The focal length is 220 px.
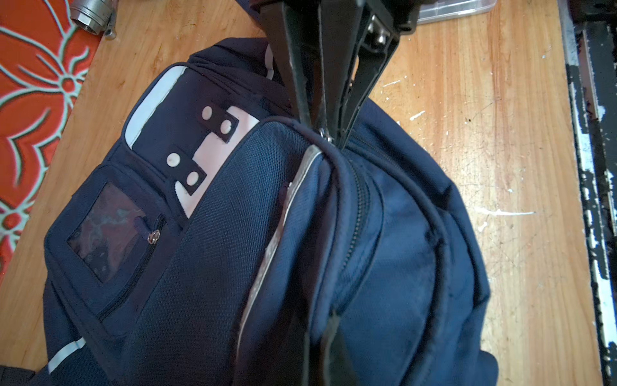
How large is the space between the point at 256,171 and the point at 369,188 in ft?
0.229

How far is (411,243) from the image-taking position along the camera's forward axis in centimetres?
9.0

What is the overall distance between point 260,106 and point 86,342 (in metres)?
0.273

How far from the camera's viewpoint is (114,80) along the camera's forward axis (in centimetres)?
37.5

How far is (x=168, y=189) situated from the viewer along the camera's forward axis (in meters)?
0.232

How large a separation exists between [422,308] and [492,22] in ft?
1.127

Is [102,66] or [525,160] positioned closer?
[525,160]

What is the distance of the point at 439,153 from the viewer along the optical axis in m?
0.241

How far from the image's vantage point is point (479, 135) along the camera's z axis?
237 millimetres

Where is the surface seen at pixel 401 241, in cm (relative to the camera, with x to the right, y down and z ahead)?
(3.7, 2.1, 9.0)

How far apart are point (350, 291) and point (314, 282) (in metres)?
0.018

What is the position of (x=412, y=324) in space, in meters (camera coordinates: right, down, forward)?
(0.038, 0.049, 0.082)

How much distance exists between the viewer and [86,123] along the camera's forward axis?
364mm

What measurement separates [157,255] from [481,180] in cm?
34.5

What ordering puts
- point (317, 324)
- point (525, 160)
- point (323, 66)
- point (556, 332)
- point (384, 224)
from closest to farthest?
point (317, 324), point (384, 224), point (323, 66), point (556, 332), point (525, 160)

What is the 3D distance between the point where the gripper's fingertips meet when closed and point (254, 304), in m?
0.025

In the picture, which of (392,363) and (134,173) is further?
(134,173)

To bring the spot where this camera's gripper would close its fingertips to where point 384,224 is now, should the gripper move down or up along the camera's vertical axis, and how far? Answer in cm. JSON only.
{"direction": "up", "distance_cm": 3.6}

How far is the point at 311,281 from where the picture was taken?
0.077 m

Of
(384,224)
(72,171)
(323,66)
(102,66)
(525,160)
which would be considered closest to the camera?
(384,224)

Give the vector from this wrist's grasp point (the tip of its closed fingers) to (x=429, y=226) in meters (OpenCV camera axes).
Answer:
(0.052, -0.034, 0.001)

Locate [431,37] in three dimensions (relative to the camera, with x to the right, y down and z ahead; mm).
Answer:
(152, -177, 276)

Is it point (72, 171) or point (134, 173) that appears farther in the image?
point (72, 171)

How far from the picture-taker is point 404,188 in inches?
4.16

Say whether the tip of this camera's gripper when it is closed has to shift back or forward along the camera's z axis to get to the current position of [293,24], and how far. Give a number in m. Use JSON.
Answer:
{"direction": "forward", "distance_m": 0.023}

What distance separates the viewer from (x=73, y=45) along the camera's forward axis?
1.309ft

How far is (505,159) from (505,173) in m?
0.014
